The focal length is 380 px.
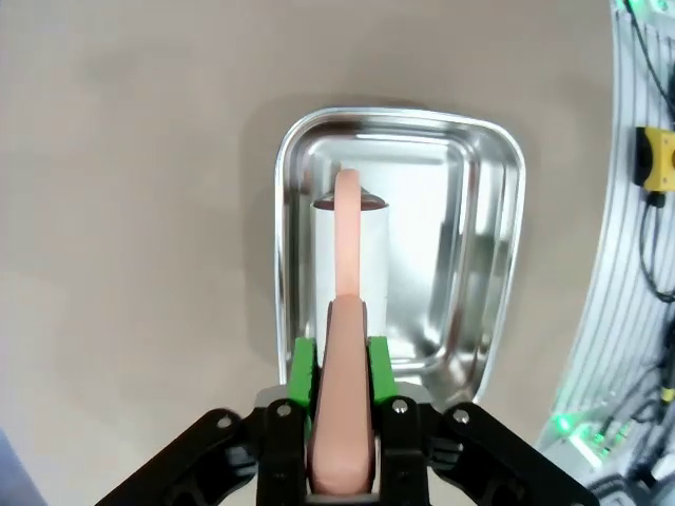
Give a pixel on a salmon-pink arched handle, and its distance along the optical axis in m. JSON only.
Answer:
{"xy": [349, 254], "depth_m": 0.171}

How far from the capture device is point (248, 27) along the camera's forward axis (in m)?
0.197

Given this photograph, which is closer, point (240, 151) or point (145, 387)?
point (240, 151)

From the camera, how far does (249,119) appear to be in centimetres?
21.6

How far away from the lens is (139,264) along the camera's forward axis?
0.783ft

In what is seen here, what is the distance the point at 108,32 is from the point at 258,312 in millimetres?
220

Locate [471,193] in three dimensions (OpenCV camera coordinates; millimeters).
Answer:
(85, -41, 230)

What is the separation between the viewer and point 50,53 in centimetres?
18.6

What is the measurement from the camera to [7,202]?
21.6 centimetres

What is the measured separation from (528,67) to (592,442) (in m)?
0.568

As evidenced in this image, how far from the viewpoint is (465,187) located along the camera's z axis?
23.1 cm

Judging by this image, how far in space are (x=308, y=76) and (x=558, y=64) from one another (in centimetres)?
17.3

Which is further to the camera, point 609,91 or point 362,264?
point 609,91

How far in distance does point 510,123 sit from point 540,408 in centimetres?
25.2

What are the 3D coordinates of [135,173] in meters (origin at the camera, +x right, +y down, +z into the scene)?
(-0.130, -0.055, 0.220)

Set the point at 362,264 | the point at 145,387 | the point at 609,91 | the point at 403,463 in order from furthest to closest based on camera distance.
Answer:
the point at 145,387 > the point at 609,91 > the point at 362,264 > the point at 403,463

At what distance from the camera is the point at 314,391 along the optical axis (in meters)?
0.120

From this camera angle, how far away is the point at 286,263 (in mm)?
189
